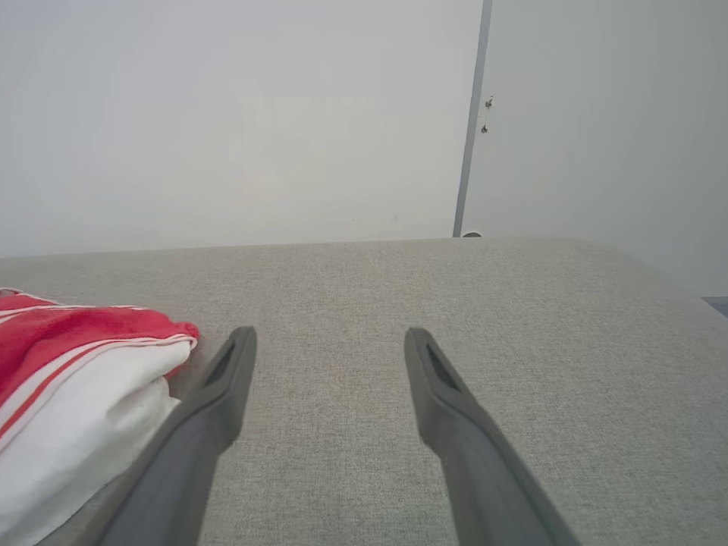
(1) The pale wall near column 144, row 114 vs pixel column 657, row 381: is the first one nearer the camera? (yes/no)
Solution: No
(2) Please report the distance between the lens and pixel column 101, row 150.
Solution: 52.1 centimeters
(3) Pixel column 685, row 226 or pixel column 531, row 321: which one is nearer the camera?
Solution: Pixel column 531, row 321
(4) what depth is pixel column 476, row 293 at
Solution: 34.3 centimeters
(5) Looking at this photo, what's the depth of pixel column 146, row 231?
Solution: 59.2 centimeters
